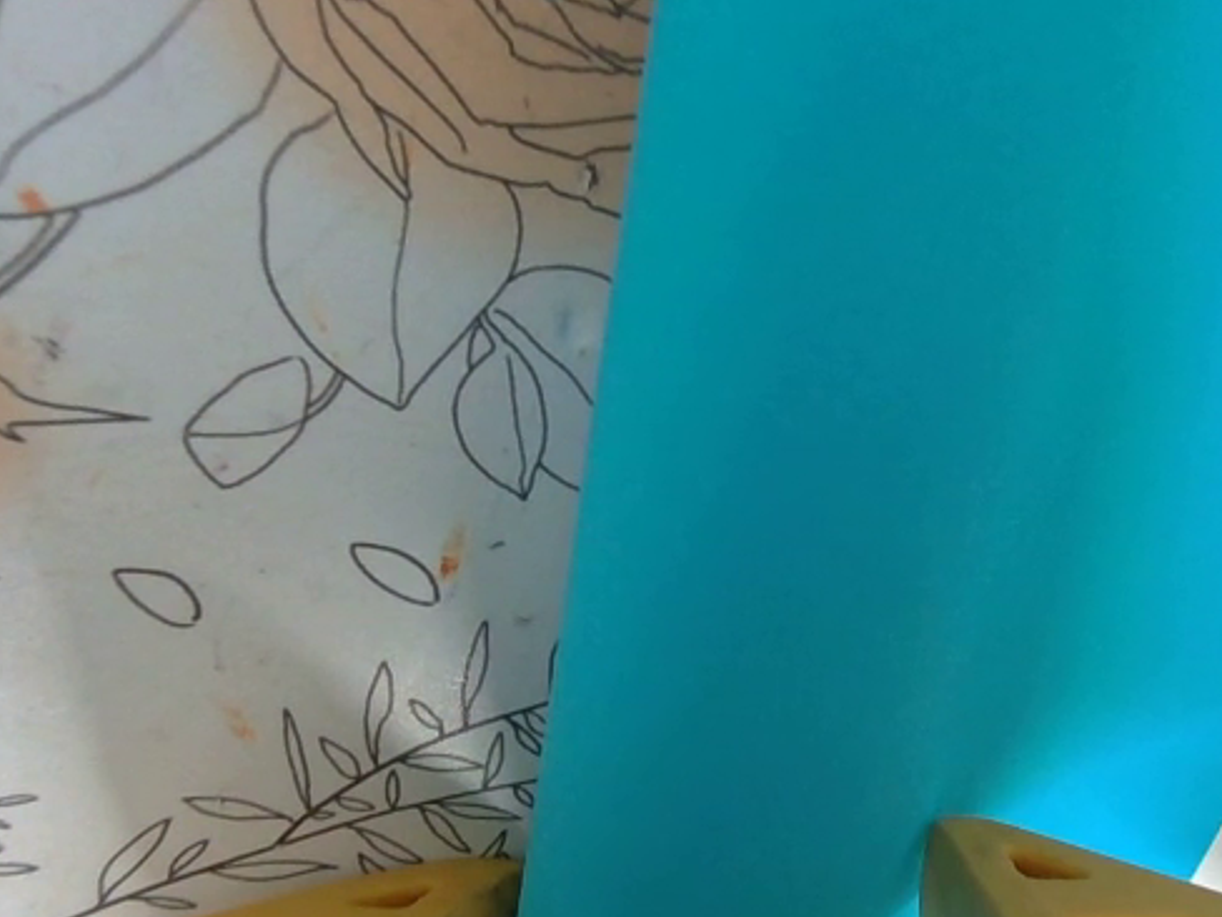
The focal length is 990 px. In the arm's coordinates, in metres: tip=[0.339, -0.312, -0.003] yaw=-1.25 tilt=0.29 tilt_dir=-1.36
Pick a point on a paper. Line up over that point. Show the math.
Paper: pixel (261, 179)
Where the gripper would land: (708, 871)
Offset right in the picture ≈ -0.027 m
Offset up in the picture ≈ 0.065 m
Picture right, in the arm's axes = (cos(yaw), sin(yaw)) = (cos(-1.25), sin(-1.25)) = (0.315, -0.949)
Picture up, in the arm's axes = (-sin(yaw), cos(yaw)) = (0.949, 0.315)
Move = offset right × picture right + offset up × picture up = -0.027 × (0.315, -0.949) + 0.065 × (0.949, 0.315) = (0.053, 0.046) m
Goal = tip + move = (0.339, -0.312) + (0.053, 0.046) = (0.392, -0.266) m
Distance to move = √(0.053² + 0.046²) = 0.070 m
Lined up to begin with (within 0.02 m)? 0.070 ≥ 0.02, so no
